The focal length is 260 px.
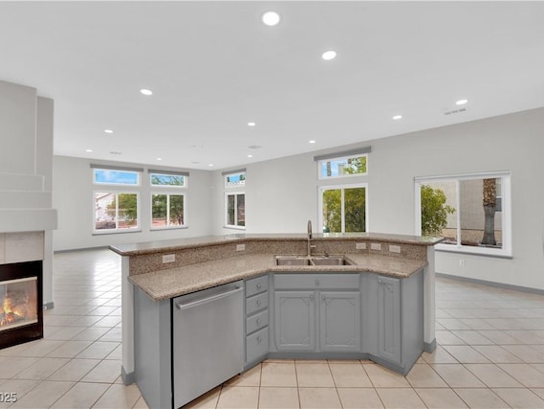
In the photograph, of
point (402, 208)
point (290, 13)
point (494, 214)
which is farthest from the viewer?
point (402, 208)

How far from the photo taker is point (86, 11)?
1.87m

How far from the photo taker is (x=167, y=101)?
3482 millimetres

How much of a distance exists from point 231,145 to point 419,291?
16.0 feet

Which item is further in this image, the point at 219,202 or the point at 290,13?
the point at 219,202

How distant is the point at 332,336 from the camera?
7.65ft

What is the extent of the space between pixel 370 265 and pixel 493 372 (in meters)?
1.33

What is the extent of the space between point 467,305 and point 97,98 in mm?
5823

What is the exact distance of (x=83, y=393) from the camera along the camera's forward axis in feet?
6.44

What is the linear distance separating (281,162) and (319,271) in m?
5.89

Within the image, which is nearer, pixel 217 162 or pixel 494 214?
pixel 494 214

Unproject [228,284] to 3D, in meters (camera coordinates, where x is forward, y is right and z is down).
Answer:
(2.02, -0.34, 0.64)

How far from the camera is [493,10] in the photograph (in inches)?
75.4

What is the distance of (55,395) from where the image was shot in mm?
1941

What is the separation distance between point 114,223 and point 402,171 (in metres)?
8.48

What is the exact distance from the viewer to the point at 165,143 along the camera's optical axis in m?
5.78

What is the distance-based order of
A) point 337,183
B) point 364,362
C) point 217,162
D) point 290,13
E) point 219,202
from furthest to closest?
1. point 219,202
2. point 217,162
3. point 337,183
4. point 364,362
5. point 290,13

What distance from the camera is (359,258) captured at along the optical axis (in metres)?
2.73

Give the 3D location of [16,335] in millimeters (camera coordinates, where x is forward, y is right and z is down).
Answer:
(2670, -2696, 1384)

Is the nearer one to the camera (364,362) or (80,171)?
(364,362)

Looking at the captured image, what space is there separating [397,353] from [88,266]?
6.38m

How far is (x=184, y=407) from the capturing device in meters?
1.82

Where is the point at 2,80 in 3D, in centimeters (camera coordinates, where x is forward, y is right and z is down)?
(286, -305, -140)
